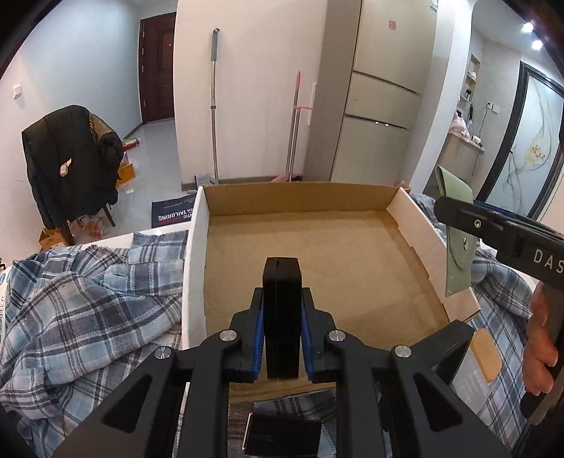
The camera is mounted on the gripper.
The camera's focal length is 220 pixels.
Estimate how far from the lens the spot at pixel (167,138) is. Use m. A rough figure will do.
2.39 m
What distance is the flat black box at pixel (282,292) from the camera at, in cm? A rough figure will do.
10 cm
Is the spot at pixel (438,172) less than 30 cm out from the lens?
yes
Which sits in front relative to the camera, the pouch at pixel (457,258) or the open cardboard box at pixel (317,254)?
the pouch
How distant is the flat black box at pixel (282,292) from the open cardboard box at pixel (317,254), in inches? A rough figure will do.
5 in
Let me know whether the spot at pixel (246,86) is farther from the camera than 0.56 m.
yes
